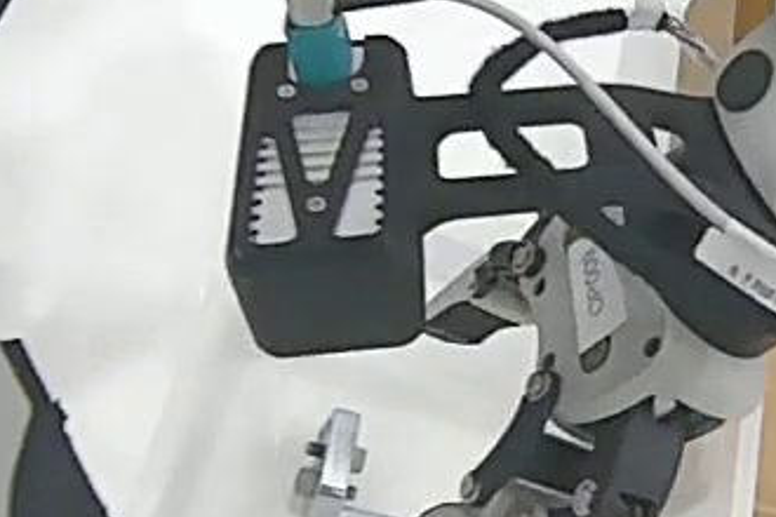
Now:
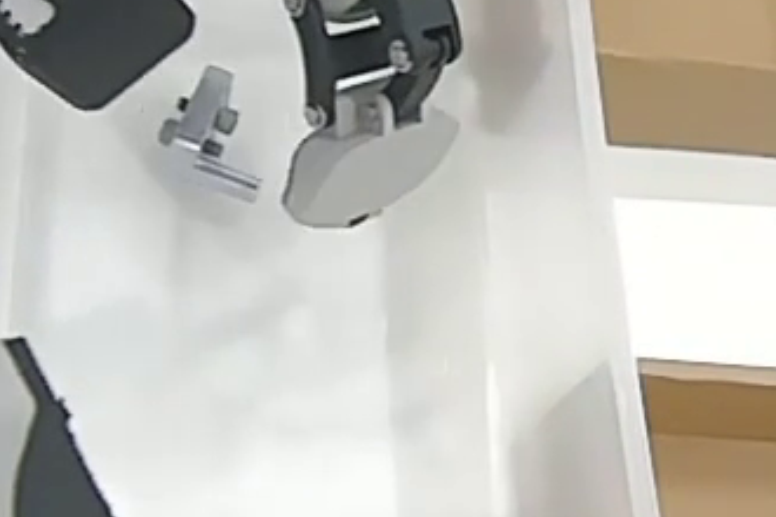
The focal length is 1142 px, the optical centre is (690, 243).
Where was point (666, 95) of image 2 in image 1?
out of view
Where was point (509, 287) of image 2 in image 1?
out of view
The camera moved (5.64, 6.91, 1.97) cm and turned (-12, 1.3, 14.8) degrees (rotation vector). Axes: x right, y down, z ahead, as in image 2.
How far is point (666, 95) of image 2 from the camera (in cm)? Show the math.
Match in image 1: out of view, so can't triangulate
Depth by eye ≈ 46.8 cm
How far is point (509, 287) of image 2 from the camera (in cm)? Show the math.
Match in image 1: out of view, so can't triangulate
Depth by eye ≈ 43.2 cm
